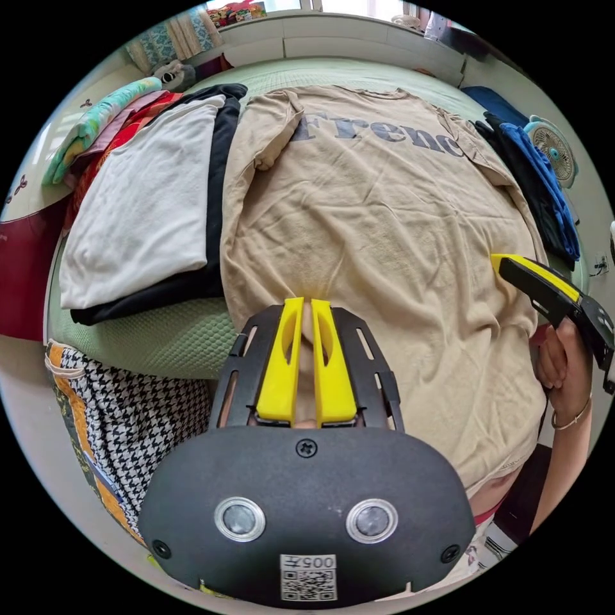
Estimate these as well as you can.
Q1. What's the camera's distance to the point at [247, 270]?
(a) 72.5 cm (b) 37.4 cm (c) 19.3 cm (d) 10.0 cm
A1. c

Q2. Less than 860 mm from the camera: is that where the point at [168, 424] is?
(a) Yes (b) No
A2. a

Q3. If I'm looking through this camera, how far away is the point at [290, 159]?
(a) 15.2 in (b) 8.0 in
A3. b

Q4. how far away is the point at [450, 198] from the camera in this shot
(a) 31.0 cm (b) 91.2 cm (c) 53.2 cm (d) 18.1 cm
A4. d

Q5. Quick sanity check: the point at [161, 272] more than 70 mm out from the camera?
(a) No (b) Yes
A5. b

